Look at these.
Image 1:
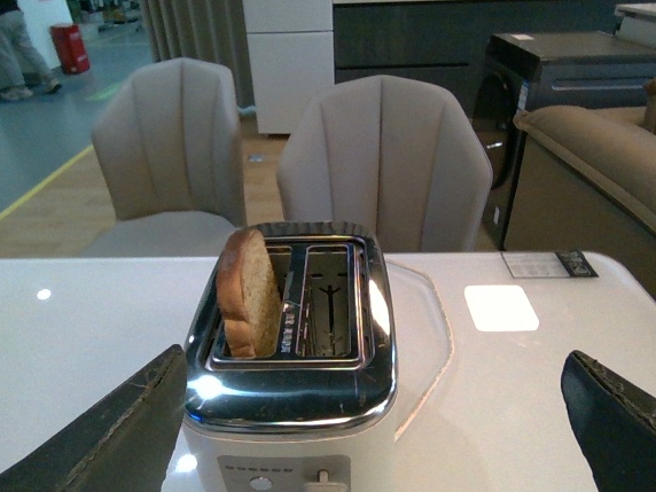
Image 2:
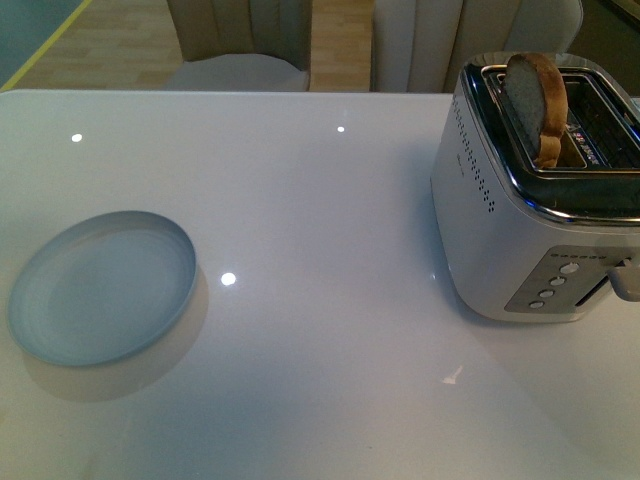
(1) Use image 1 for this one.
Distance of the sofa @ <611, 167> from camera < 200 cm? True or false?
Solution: true
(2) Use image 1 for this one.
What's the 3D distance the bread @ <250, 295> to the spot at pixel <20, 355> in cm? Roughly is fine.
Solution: Close to 45 cm.
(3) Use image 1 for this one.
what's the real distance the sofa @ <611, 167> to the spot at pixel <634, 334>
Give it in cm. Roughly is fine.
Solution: About 83 cm apart.
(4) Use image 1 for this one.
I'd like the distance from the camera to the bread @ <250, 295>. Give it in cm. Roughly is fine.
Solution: Roughly 34 cm from the viewpoint.
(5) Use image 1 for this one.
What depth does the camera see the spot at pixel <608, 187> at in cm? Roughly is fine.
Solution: Roughly 124 cm.
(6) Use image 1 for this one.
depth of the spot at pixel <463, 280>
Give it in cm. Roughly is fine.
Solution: Around 70 cm.
